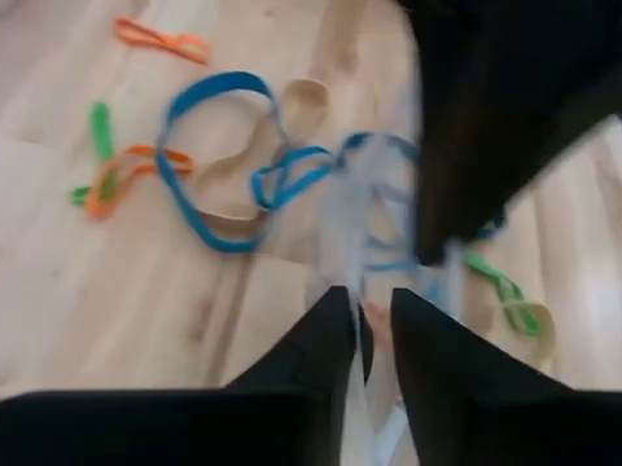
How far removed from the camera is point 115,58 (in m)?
0.32

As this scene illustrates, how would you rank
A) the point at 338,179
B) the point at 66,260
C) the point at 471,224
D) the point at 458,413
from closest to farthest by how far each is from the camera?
the point at 458,413 → the point at 471,224 → the point at 66,260 → the point at 338,179

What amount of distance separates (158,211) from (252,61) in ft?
0.53

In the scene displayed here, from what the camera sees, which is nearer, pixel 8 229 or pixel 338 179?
pixel 8 229

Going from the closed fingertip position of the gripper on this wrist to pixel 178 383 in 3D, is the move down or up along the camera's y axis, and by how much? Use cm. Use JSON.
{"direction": "down", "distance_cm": 6.0}

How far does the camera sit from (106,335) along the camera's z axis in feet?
0.75

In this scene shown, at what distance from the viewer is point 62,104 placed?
289mm

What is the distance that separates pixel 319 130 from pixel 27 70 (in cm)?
20.4

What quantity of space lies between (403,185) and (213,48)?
0.19 metres

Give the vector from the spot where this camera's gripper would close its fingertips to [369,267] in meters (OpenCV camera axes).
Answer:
(0.024, 0.004, 0.179)

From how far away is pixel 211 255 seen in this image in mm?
265

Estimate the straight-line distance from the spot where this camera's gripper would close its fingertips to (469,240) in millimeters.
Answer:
34

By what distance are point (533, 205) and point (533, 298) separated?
0.09 m

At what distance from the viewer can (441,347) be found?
0.07 metres

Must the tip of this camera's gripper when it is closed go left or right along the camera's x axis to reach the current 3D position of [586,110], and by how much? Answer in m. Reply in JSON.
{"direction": "right", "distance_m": 0.046}

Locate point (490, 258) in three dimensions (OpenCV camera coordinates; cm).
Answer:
(14.0, 2.0, 31.9)

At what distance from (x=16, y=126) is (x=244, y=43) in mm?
182

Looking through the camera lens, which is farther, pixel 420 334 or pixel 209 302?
pixel 209 302

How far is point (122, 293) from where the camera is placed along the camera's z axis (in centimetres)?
24.1

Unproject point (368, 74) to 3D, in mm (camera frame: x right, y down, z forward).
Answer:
(53, -146, 385)

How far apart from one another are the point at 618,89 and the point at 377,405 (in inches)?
8.24

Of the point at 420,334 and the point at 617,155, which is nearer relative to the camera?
the point at 420,334

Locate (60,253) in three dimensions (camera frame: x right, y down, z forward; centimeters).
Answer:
(-14.1, 1.1, 24.3)

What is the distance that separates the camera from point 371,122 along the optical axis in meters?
0.36

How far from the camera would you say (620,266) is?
0.35 m

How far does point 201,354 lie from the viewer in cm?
23.6

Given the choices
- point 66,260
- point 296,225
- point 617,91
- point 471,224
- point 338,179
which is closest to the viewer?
point 617,91
